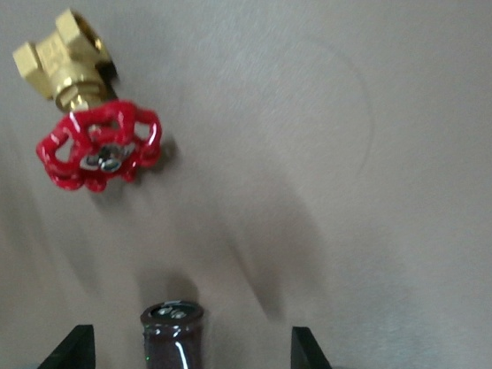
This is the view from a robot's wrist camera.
How do I get my jaws over to the dark brown electrolytic capacitor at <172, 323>? Need all three directions.
Left by 0.3 in, then up by 0.6 in, then back by 0.3 in
tell me up or down in the wrist image to point at the red-and-brass valve at <58, 65>
[A] down [B] up
B
